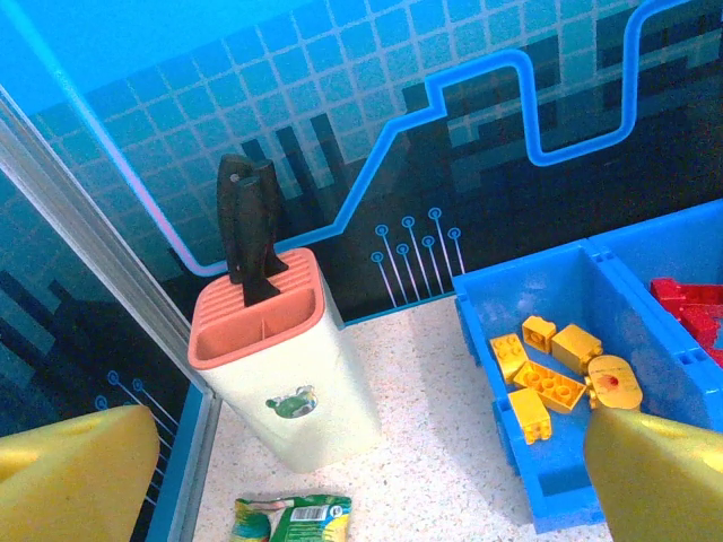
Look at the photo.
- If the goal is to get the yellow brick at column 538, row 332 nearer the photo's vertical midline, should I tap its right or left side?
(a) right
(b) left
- a
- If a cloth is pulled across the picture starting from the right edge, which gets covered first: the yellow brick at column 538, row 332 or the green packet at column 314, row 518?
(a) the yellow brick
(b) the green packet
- a
